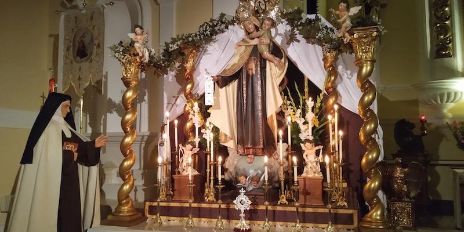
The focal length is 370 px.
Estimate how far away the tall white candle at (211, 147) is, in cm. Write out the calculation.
Edges: (211, 132), (212, 161)
Real size ≈ 32.2 cm
Size in the image = √((212 − 211)² + (161 − 132)²) = 29 px
Distance from the camera = focal length × real size / size in the image = 370 × 32.2 / 29 = 410.8 cm
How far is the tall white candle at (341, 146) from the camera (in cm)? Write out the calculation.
Edges: (340, 130), (341, 161)
Real size ≈ 32.0 cm
Size in the image = √((341 − 340)² + (161 − 130)²) = 31 px
Distance from the camera = focal length × real size / size in the image = 370 × 32.0 / 31 = 381.9 cm
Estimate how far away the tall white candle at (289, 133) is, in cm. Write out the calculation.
Edges: (288, 115), (289, 150)
Real size ≈ 36.2 cm
Size in the image = √((289 − 288)² + (150 − 115)²) = 35 px
Distance from the camera = focal length × real size / size in the image = 370 × 36.2 / 35 = 382.7 cm
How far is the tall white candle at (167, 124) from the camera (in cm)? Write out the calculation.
Edges: (167, 111), (167, 137)
Real size ≈ 30.6 cm
Size in the image = 137 − 111 = 26 px
Distance from the camera = focal length × real size / size in the image = 370 × 30.6 / 26 = 435.5 cm
